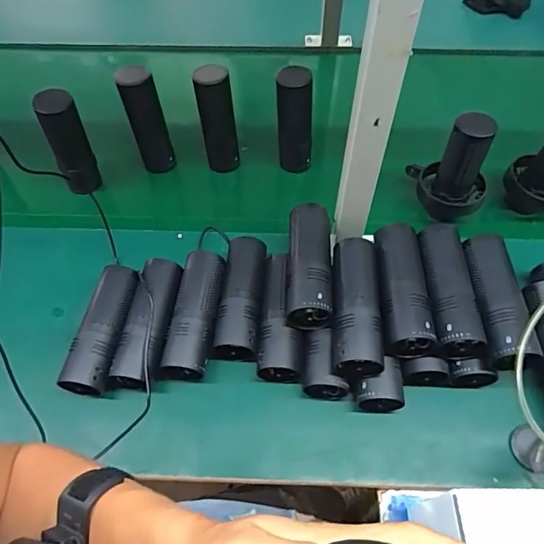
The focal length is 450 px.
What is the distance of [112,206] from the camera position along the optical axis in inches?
28.93

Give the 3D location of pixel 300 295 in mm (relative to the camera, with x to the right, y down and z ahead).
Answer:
(33, 28, 513)

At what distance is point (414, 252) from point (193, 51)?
2.410ft

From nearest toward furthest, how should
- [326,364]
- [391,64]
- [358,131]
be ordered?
[391,64] < [358,131] < [326,364]

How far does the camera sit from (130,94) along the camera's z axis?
0.651 m

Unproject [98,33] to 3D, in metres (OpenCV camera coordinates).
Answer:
(-0.511, -0.702, 1.312)

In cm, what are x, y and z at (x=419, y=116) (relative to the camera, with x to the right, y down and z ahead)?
(36.1, -38.1, 109.6)

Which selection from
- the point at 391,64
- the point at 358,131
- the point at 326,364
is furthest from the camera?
the point at 326,364

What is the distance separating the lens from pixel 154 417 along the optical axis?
546 millimetres

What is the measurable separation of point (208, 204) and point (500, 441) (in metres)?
0.519

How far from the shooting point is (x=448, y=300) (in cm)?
50.8

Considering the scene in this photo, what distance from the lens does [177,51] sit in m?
0.975

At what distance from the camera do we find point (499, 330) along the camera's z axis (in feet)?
1.613

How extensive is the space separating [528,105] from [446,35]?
263 millimetres

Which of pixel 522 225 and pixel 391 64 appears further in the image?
pixel 522 225

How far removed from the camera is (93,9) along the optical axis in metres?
1.246

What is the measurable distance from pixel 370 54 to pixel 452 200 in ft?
1.104

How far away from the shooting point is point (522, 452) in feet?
1.701

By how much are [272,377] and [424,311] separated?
197mm

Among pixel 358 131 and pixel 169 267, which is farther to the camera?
pixel 169 267

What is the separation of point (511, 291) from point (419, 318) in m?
0.112

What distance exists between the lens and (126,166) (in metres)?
0.784

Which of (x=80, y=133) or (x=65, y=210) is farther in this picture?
(x=65, y=210)
